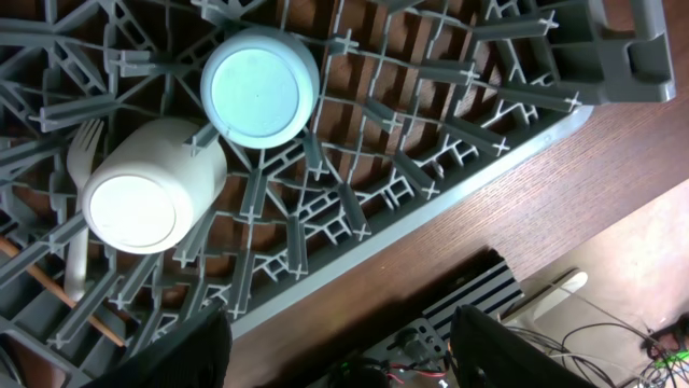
sensor-to-spot at (454,245) distance: 368 mm
Distance (the spot at (173,348), the spot at (454,245)): 339 mm
estimated 3D distance, the spot at (468,97) to the spot at (415,107): 52 mm
more remote of the spot at (310,42) and the spot at (468,97): The spot at (468,97)
the spot at (415,107) depth from viewpoint: 293 mm
sensor-to-spot at (173,348) distance: 66 mm
true distance the spot at (160,21) to the spot at (310,42): 106 mm
depth to the spot at (160,21): 245 mm
